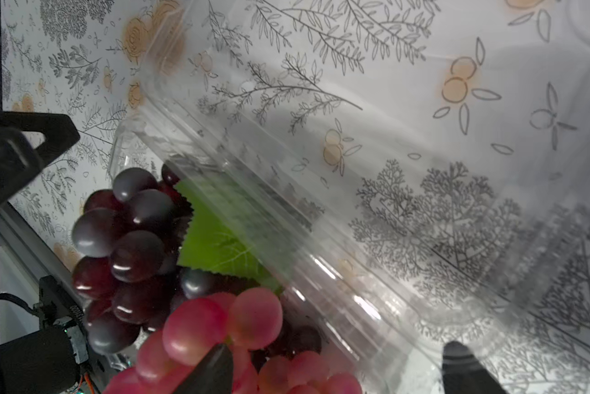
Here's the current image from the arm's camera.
Where's the container at (406, 76) relative to the claw, left or right?
right
How far up or down in the gripper frame must the TCP shift to be aligned with the container at (406, 76)? Answer in millimetres.
up by 68
Would a 40 mm advance of the TCP along its approach vector fall short of the container at (406, 76)? Write 1 for yes and 0 for no.
1
